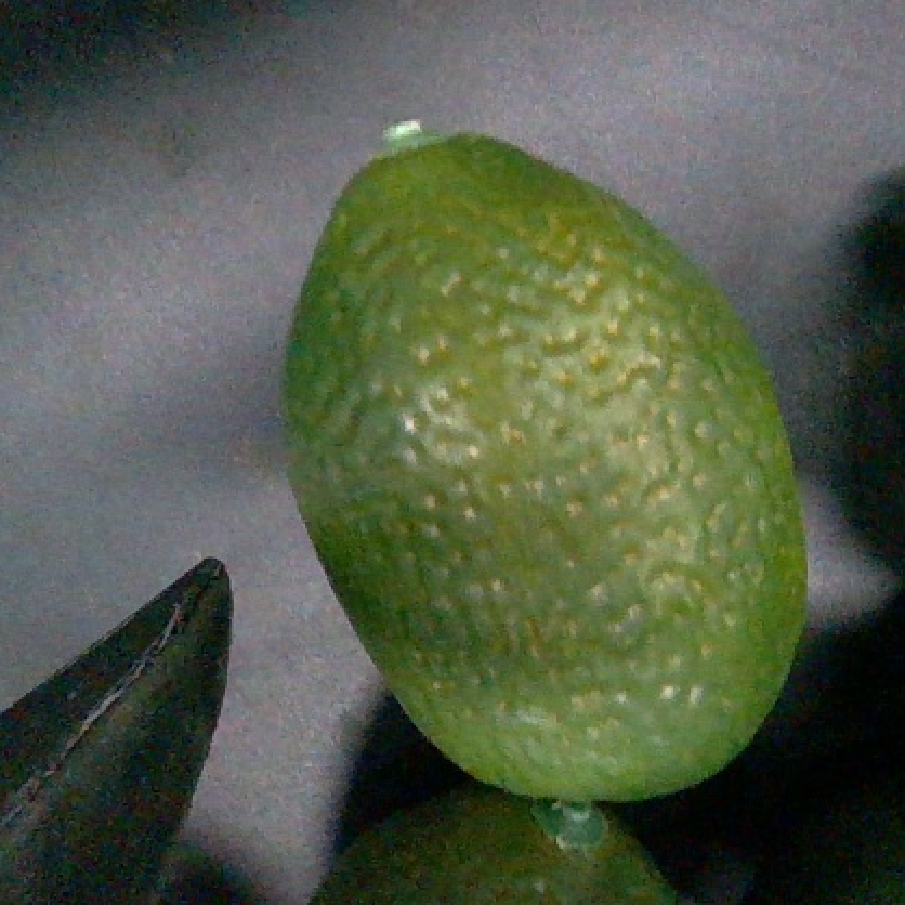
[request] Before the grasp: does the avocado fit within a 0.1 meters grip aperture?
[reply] Yes.
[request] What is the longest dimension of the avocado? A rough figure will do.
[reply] 0.09 meters.
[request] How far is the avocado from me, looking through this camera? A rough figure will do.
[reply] 0.08 meters.
